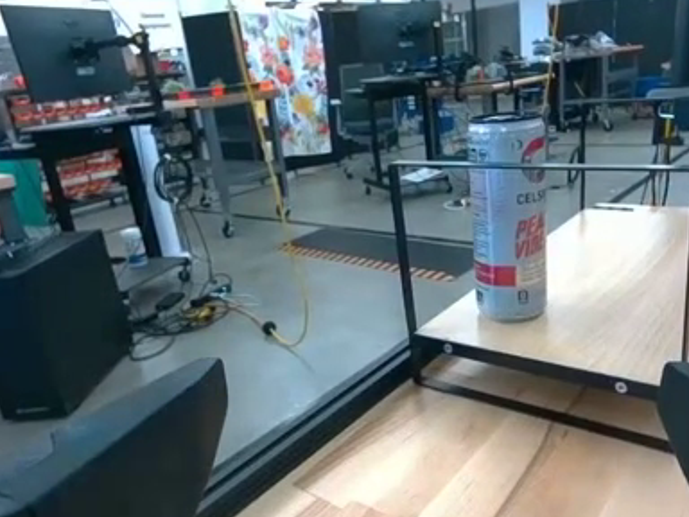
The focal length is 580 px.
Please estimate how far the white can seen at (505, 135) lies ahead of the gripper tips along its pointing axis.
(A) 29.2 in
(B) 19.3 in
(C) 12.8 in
(C) 12.8 in
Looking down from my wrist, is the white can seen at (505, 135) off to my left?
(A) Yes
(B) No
(B) No
